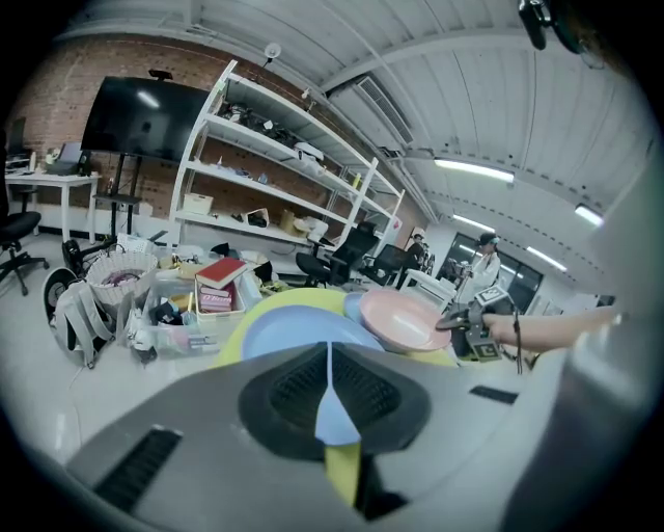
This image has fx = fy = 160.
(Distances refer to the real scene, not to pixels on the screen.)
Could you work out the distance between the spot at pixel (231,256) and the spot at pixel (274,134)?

roughly 1.25 m

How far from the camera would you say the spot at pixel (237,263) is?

roughly 0.90 m

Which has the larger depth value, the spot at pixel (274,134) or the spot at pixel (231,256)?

the spot at pixel (231,256)

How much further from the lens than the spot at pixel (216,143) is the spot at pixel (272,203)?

roughly 0.73 m

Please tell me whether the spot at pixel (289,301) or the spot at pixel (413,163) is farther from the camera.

the spot at pixel (413,163)

